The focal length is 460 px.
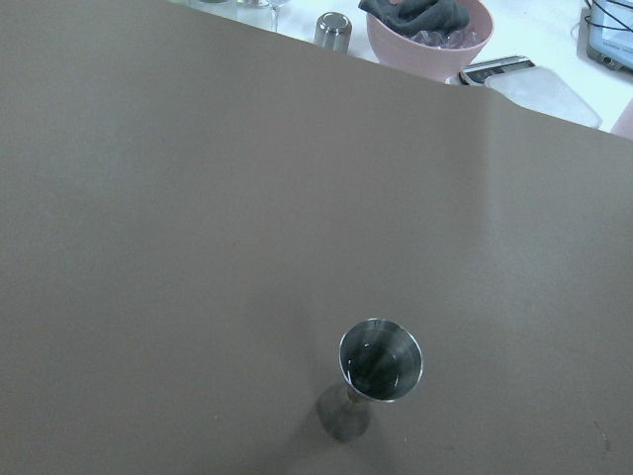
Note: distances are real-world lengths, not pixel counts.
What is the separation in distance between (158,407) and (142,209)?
0.18 metres

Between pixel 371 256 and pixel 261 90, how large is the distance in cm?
24.7

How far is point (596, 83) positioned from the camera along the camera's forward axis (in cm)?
82.3

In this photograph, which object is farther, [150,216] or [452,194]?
[452,194]

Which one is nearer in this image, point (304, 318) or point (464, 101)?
point (304, 318)

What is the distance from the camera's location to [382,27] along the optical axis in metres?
0.65

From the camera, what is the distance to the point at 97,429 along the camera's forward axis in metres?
0.32

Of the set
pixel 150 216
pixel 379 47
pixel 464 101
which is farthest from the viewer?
pixel 379 47

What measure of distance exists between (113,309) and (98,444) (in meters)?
0.10

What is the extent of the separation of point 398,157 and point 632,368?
0.30m

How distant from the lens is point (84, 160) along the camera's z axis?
1.468ft

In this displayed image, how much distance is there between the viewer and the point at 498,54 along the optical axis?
2.705ft

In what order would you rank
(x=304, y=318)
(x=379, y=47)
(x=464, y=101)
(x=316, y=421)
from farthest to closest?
(x=379, y=47) > (x=464, y=101) > (x=304, y=318) > (x=316, y=421)

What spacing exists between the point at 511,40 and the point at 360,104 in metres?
0.49

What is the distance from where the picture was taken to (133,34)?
564 millimetres

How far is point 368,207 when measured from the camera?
1.515ft

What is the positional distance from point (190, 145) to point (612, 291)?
44.3 centimetres

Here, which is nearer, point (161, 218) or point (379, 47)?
point (161, 218)

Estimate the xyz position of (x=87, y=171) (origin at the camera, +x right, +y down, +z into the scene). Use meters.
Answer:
(-0.220, -0.066, 0.441)

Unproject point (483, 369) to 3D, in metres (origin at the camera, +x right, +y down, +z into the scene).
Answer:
(0.138, 0.107, 0.382)

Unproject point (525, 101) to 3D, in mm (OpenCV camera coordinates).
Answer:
(326, -217, 718)

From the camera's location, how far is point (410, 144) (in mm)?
520

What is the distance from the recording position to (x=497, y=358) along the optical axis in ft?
1.28
